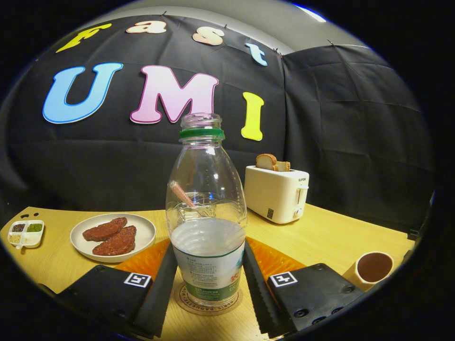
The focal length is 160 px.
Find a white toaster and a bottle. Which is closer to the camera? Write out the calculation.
White toaster: at (275, 188), depth ≈ 39.4 cm
Bottle: at (205, 194), depth ≈ 9.6 cm
Comparison: 9.6 < 39.4
Closer to the camera: bottle
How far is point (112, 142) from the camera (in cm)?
39.6
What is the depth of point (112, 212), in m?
0.417
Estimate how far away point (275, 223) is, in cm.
39.6
